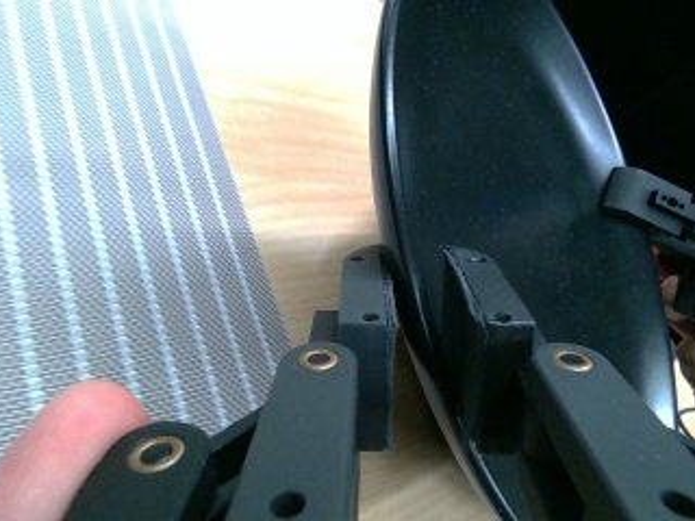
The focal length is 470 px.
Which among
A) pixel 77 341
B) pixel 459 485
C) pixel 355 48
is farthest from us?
pixel 355 48

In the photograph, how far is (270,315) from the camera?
0.198m

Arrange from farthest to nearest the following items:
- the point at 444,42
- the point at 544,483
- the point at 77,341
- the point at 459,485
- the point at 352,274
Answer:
1. the point at 459,485
2. the point at 444,42
3. the point at 77,341
4. the point at 352,274
5. the point at 544,483

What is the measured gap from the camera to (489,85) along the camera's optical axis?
0.206 metres

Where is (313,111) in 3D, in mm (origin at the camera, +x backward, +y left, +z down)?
(-291, 20, -91)

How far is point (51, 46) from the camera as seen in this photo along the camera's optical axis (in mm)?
196

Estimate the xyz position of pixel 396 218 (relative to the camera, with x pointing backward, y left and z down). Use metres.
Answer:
(-0.096, -0.010, -0.009)

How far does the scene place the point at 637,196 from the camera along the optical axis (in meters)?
0.227

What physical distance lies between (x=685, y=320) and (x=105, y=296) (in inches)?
11.86

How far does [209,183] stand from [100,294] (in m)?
0.072

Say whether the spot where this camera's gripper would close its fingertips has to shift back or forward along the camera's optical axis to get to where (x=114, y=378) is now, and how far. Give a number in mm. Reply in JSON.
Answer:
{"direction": "forward", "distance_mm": 38}

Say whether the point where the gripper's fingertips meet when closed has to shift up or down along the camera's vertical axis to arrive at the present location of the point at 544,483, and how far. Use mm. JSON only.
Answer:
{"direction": "down", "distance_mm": 25}

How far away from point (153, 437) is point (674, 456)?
0.061 metres

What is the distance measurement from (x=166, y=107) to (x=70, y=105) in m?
0.040

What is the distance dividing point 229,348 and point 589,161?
0.200 metres

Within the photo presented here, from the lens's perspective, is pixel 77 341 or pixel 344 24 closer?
pixel 77 341

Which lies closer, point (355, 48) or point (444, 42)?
point (444, 42)

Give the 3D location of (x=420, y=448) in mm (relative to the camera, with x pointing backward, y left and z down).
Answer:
(-215, -34, 87)

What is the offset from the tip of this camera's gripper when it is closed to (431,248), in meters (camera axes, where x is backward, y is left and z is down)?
(-0.045, -0.012, -0.012)

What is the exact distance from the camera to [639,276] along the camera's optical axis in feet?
0.766

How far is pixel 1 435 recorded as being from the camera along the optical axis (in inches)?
5.03

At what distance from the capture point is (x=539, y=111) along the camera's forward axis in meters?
0.224

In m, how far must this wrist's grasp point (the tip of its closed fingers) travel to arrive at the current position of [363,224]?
0.156

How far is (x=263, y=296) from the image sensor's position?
0.660 feet

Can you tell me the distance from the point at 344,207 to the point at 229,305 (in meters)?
0.100

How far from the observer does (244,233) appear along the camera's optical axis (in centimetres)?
21.1

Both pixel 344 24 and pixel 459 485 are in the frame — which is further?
pixel 344 24
